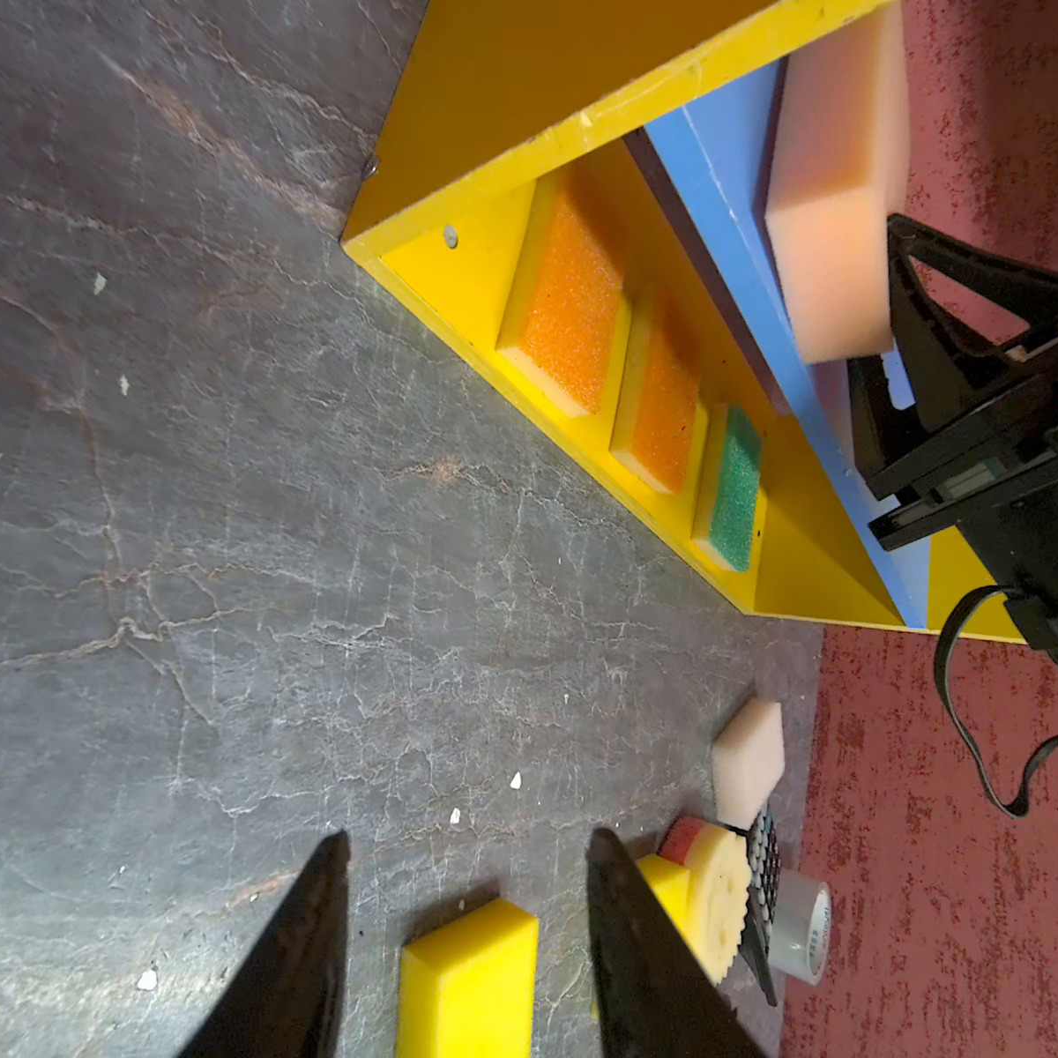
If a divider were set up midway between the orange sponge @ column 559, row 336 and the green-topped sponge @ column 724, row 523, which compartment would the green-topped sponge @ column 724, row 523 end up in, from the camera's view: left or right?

right

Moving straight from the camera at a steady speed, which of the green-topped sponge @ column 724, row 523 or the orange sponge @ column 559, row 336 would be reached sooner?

the orange sponge

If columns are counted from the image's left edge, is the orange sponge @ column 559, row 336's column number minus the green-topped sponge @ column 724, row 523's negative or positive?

negative

